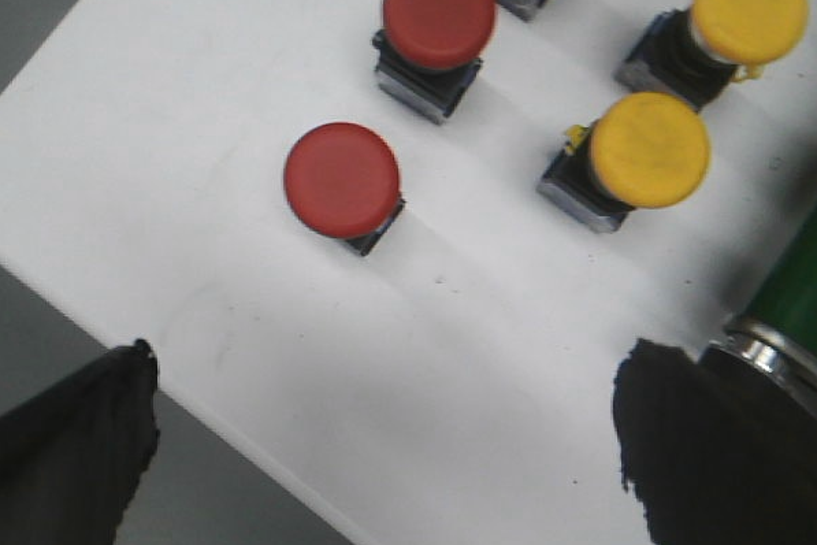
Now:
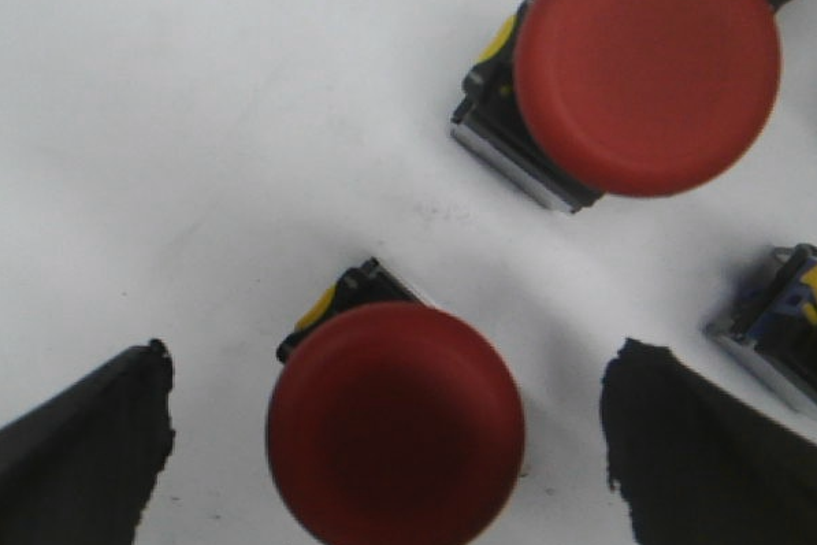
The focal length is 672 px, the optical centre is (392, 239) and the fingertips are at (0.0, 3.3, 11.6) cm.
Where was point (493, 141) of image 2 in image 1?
[396, 77]
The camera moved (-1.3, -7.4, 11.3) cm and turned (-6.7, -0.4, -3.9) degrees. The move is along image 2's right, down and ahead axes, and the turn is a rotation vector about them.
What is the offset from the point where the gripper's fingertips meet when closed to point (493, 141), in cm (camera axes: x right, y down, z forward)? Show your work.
In image 1: (396, 77)
Lens distortion: small
Without the rotation = (396, 77) rotated by (6.7, 0.4, 3.9) degrees = (415, -8)
Shift in y = -8 - 141 = -149 px
Pixels from centre = -8 - 239 = -247 px
Depth = (focal length × move down - pixels from centre × move ahead) / shift = (672 × (-7.4) - (-247) × 11.3) / (-149) = (-4972.8 - (-2791.1)) / (-149) = -2181.7 / (-149) = 14.6 cm
Right of the camera = (x - centre x) × depth / focal length = (493 - 392) × 14.6 / 672 = 2.2 cm
Down from the camera = (y - centre y) × depth / focal length = (141 - 239) × 14.6 / 672 = -2.1 cm
Offset = (right, down, depth) - fingertips = (2.2, -2.1, 14.6) - (0.0, 3.3, 11.6) = (2.2, -5.4, 3.0) cm
Is that point where the fingertips would close? no
